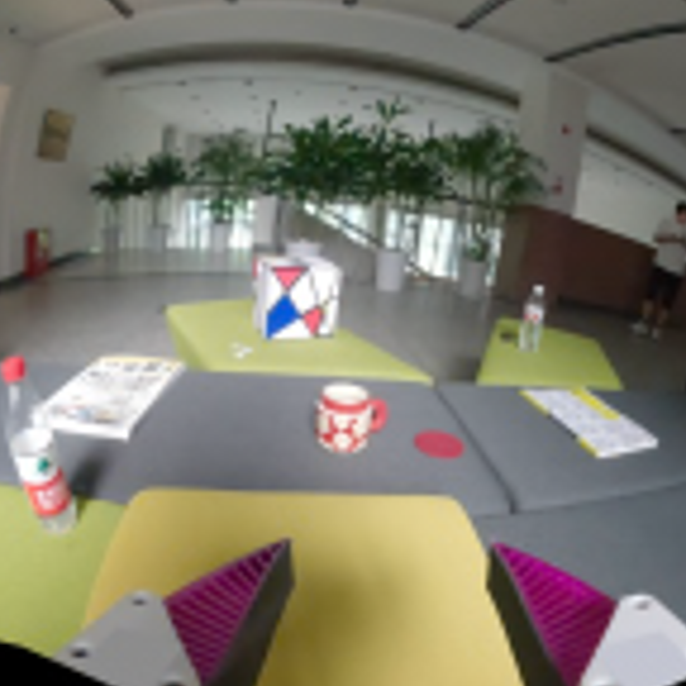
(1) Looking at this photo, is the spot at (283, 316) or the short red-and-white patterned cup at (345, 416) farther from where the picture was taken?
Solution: the spot at (283, 316)
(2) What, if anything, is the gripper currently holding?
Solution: Nothing.
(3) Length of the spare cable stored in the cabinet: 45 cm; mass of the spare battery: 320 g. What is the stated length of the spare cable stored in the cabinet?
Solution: The stated length of the spare cable is 45 cm.
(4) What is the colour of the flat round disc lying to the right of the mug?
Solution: The flat round disc is red.
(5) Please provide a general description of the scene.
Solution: The photo shows a spacious indoor lobby with grey, green and yellow flat surfaces in the foreground, on which a patterned mug, bottles and printed papers are placed. A row of tall potted plants stands in the background, and a person is visible at the right edge.
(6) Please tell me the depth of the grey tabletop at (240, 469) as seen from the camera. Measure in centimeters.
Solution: about 60.9 cm
